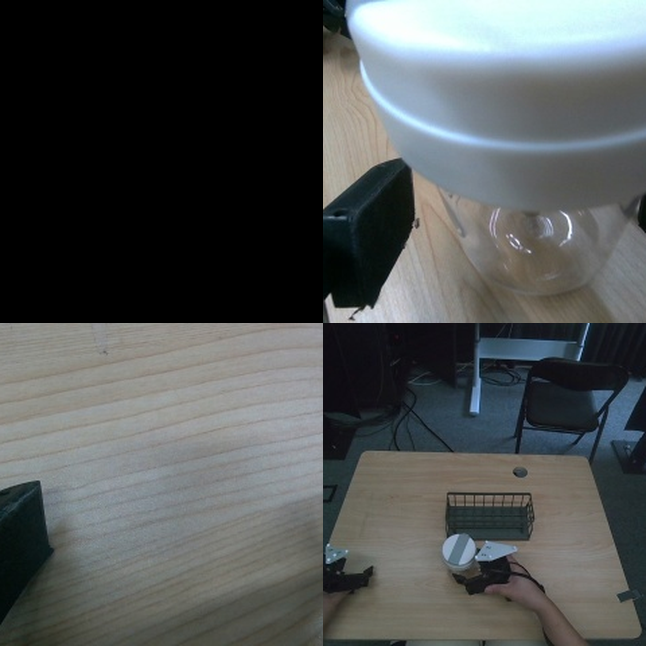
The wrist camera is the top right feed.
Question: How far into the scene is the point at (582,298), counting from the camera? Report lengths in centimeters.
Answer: approximately 12.1 centimeters

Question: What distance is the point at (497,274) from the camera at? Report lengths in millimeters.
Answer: approximately 130 millimeters

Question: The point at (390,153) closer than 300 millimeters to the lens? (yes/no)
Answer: yes

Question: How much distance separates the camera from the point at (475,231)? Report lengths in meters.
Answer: approximately 0.136 meters

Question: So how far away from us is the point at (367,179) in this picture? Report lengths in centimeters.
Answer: approximately 7.8 centimeters

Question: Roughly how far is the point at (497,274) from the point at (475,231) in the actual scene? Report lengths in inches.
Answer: approximately 0.8 inches

